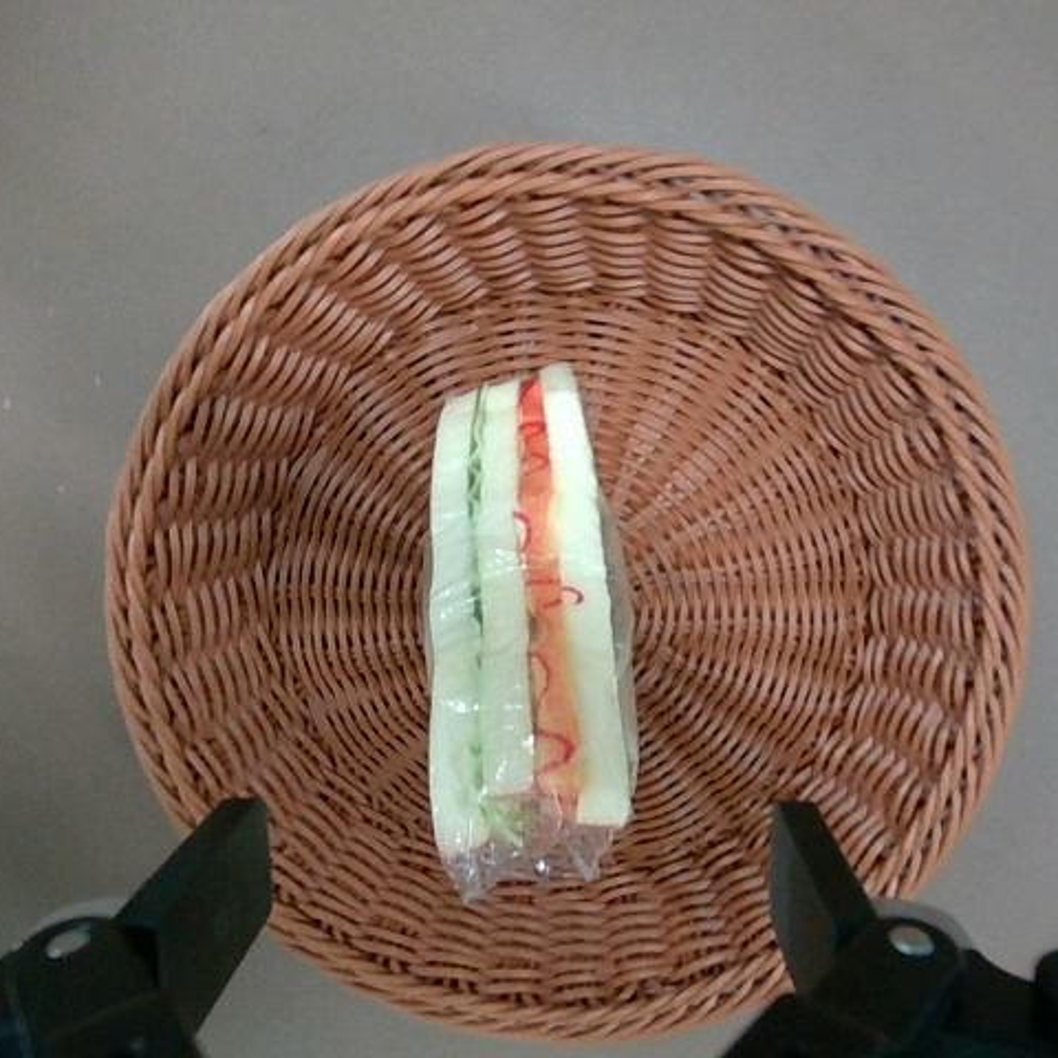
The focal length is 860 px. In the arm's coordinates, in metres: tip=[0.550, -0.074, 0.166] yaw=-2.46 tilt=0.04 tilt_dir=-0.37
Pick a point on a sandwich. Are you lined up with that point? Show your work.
Sandwich: pixel (530, 640)
Spot straight below the gripper: (542, 733)
Gap right in the picture ≈ -0.003 m
Gap up in the picture ≈ 0.020 m
Picture right, in the arm's axes = (cos(yaw), sin(yaw)) = (cos(-2.46), sin(-2.46)) = (-0.777, -0.630)
Picture up, in the arm's axes = (-sin(yaw), cos(yaw)) = (0.630, -0.777)
Move = gap right × picture right + gap up × picture up = -0.003 × (-0.777, -0.630) + 0.020 × (0.630, -0.777) = (0.015, -0.014) m
Target = tip + move = (0.550, -0.074) + (0.015, -0.014) = (0.565, -0.088) m
Distance to move = √(0.015² + (-0.014)²) = 0.021 m
Lined up (within 0.02 m)? 0.021 ≥ 0.02, so no
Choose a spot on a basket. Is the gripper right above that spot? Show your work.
Basket: pixel (276, 530)
Spot straight below the gripper: (542, 733)
Gap right in the picture ≈ -0.104 m
Gap up in the picture ≈ 0.037 m
Picture right, in the arm's axes = (cos(yaw), sin(yaw)) = (cos(-2.46), sin(-2.46)) = (-0.777, -0.630)
Picture up, in the arm's axes = (-sin(yaw), cos(yaw)) = (0.630, -0.777)
Move = gap right × picture right + gap up × picture up = -0.104 × (-0.777, -0.630) + 0.037 × (0.630, -0.777) = (0.104, 0.037) m
Target = tip + move = (0.550, -0.074) + (0.104, 0.037) = (0.654, -0.037) m
Distance to move = √(0.104² + 0.037²) = 0.110 m
Lined up (within 0.02 m)? 0.110 ≥ 0.02, so no
